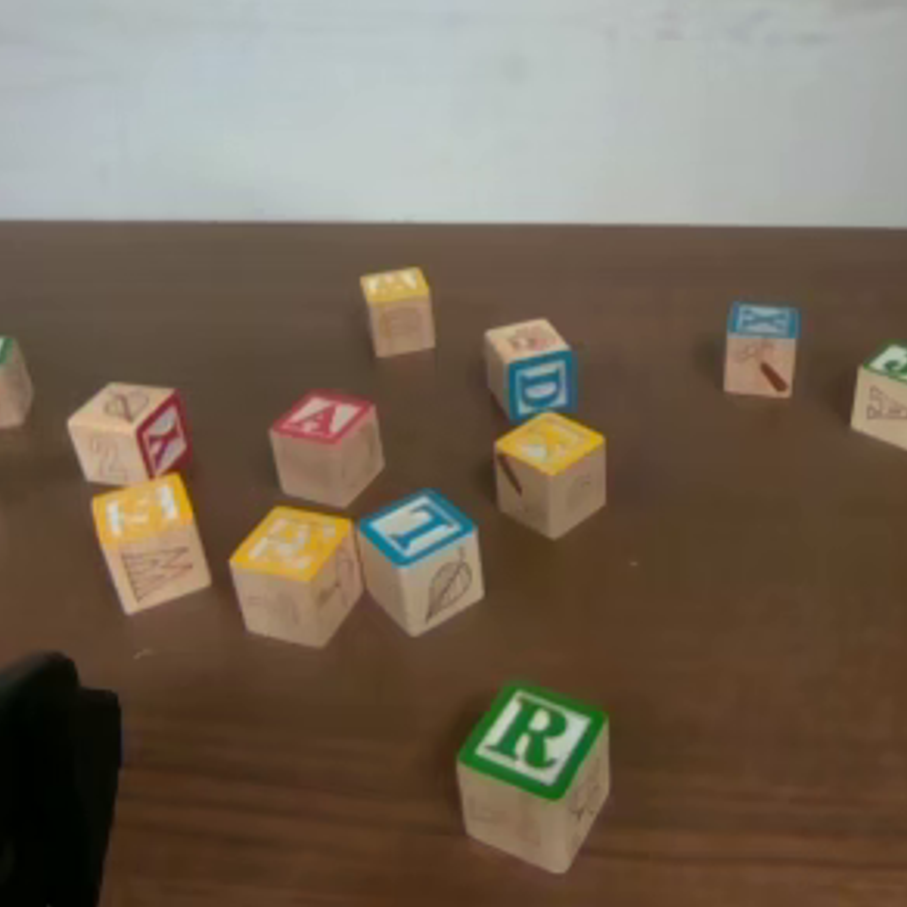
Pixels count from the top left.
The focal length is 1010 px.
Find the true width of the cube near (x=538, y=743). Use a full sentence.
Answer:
The width across the cube near (x=538, y=743) works out to 4.0 cm.
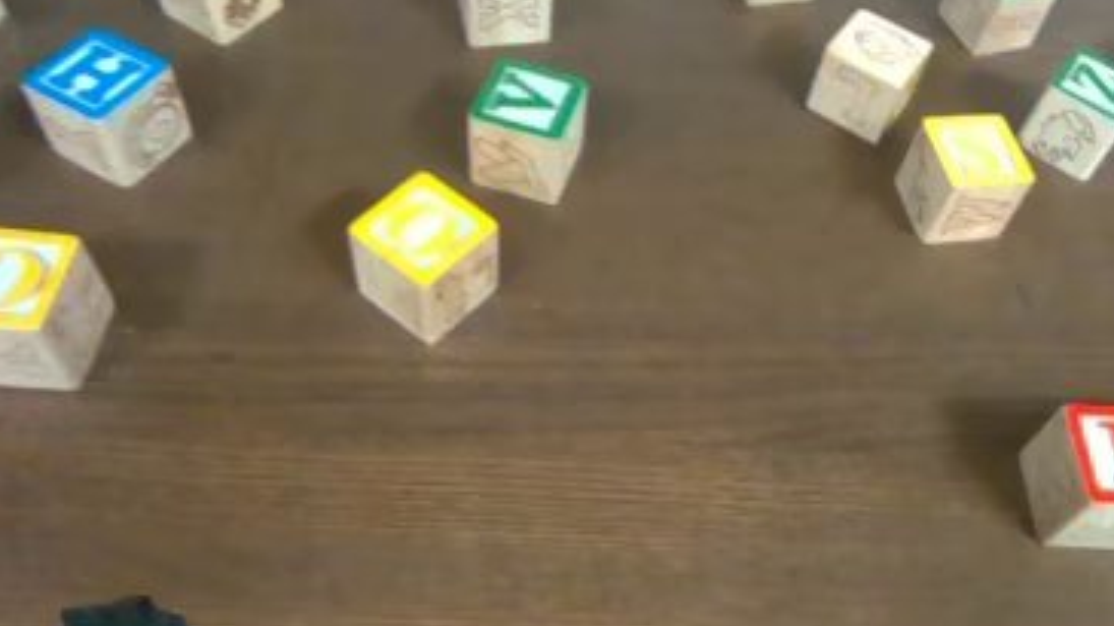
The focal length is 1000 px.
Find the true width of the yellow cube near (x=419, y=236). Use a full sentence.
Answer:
The width across the yellow cube near (x=419, y=236) works out to 4.1 cm.
